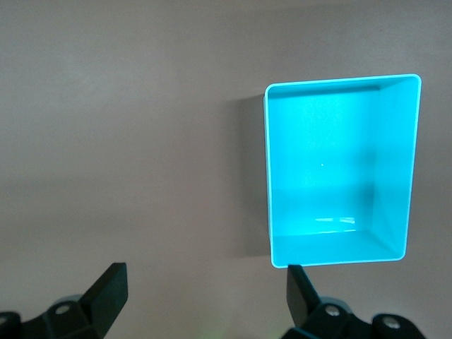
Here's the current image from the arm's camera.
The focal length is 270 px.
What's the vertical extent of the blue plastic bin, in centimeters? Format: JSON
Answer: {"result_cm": 8.6}
